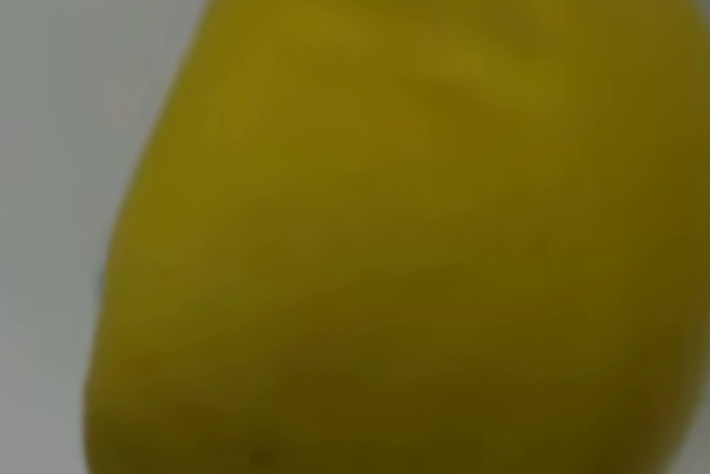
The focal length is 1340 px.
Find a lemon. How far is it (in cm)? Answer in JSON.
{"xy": [406, 292], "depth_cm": 11.5}
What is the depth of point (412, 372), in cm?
11.5
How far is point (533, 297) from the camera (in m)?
0.115
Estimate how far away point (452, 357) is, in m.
0.115
